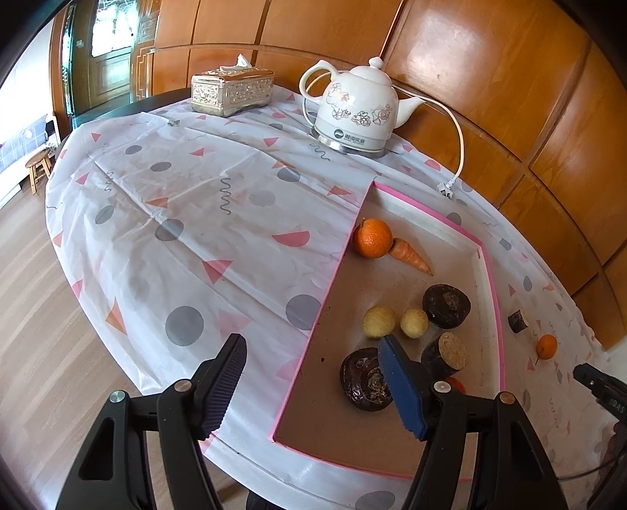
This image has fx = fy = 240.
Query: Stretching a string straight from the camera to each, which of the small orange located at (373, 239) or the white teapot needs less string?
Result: The small orange
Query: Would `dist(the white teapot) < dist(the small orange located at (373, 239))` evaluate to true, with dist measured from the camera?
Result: No
